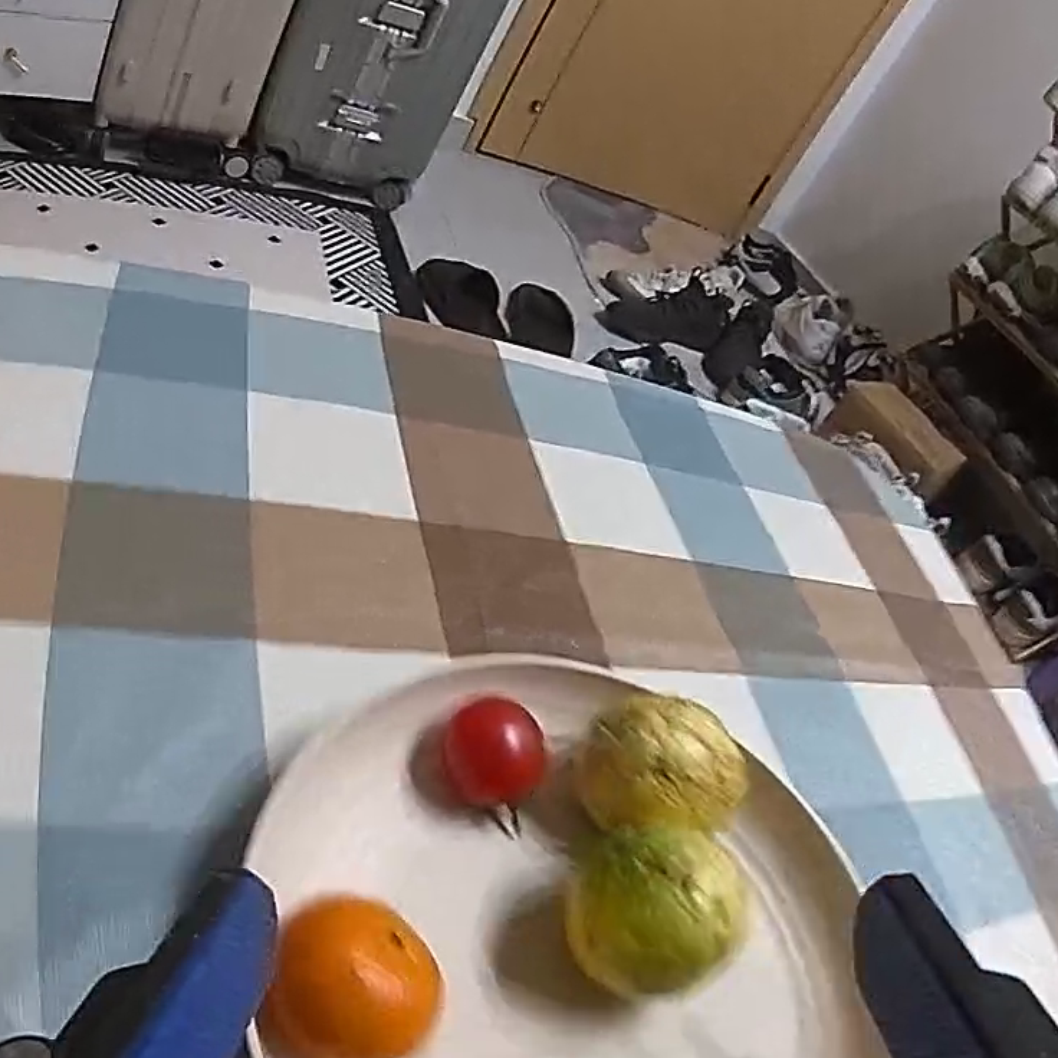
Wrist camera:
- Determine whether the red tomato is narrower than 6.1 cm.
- yes
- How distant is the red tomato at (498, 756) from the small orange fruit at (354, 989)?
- approx. 8.8 cm
